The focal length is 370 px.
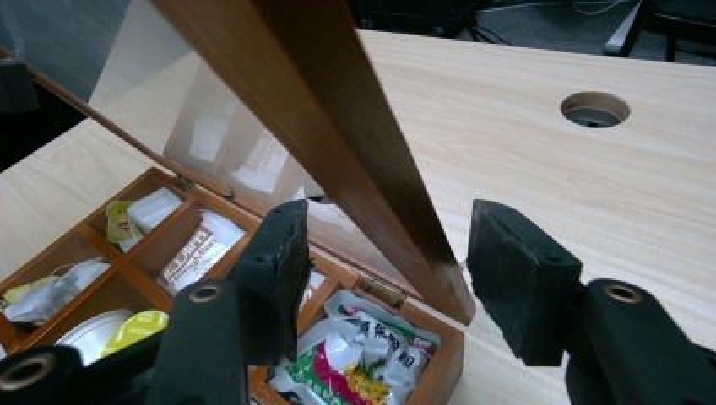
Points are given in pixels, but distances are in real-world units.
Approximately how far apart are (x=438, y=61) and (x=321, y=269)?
0.987 feet

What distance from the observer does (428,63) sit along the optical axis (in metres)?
0.401

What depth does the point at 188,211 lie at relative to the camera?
24.6cm

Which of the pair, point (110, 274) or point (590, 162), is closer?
point (110, 274)

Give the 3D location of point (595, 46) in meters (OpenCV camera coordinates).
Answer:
(0.920, -0.603, 1.409)

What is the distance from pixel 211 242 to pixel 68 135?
36.7 cm

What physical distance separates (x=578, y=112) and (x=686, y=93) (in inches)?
2.98

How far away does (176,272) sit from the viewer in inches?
9.12

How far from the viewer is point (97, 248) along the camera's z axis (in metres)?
0.236

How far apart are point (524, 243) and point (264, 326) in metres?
0.055

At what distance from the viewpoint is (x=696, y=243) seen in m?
0.212

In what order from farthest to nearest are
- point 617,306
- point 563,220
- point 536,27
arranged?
point 536,27 → point 563,220 → point 617,306

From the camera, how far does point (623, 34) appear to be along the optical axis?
53.05 inches

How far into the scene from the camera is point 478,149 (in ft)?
0.981

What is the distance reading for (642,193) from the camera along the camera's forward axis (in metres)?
0.241

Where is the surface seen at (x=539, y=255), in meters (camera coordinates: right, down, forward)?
(0.035, 0.010, 0.070)

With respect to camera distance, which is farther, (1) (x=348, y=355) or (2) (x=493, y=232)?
(1) (x=348, y=355)

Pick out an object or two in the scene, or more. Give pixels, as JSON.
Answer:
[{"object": "rail", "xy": [338, 127]}]
